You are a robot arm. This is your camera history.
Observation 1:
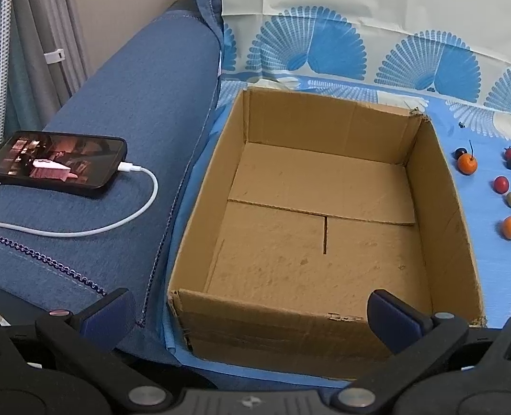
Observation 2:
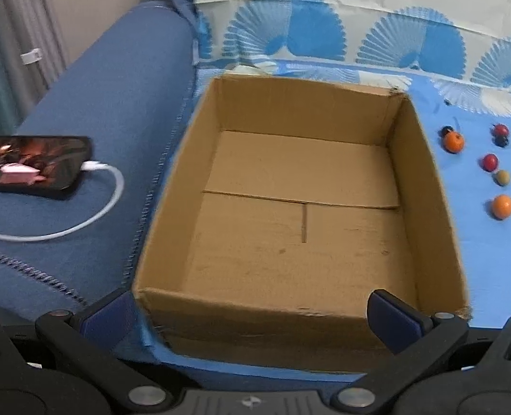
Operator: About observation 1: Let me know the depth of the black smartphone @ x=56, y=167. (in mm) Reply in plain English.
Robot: In camera coordinates, the black smartphone @ x=56, y=167 has a depth of 319 millimeters.
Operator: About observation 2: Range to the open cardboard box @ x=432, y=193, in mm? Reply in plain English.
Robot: The open cardboard box @ x=432, y=193 is at a depth of 365 millimeters.
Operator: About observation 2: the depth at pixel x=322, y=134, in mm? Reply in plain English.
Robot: Measured from the camera, pixel x=322, y=134 is 535 millimeters away.
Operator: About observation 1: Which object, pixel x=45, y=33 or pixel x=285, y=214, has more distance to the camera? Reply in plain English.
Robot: Of the two, pixel x=45, y=33 and pixel x=285, y=214, the farther is pixel x=45, y=33.
